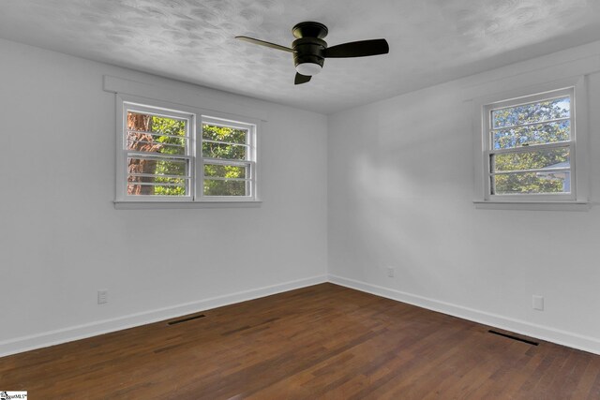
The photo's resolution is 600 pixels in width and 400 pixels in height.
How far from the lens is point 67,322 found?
302 centimetres

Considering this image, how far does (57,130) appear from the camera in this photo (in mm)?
3020

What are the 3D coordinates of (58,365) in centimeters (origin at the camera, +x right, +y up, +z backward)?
(-188, -129, -257)

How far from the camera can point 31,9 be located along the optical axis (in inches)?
91.6

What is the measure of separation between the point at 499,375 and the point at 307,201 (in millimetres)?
3210

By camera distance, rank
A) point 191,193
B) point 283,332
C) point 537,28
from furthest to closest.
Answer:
point 191,193, point 283,332, point 537,28

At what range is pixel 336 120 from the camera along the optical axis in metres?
5.16

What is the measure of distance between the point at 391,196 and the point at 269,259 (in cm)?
186

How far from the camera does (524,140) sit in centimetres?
328

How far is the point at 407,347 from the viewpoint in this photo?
2.90m

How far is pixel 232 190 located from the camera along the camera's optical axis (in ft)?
14.0

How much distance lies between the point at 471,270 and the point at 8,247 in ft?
14.5

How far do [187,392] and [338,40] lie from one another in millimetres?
2900

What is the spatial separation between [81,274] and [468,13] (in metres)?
3.93

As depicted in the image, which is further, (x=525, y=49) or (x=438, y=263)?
(x=438, y=263)

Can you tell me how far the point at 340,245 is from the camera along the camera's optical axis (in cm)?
507

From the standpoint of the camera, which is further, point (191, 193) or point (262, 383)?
point (191, 193)

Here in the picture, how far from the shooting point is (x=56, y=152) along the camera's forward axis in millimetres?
3010

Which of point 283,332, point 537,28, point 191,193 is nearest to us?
point 537,28

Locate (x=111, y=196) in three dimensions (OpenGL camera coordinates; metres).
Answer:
(-1.88, 0.04, -3.29)

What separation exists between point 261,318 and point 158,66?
9.29 ft

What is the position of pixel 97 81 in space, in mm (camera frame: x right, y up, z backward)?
(-1973, 1154, -3227)

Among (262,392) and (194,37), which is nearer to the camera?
(262,392)
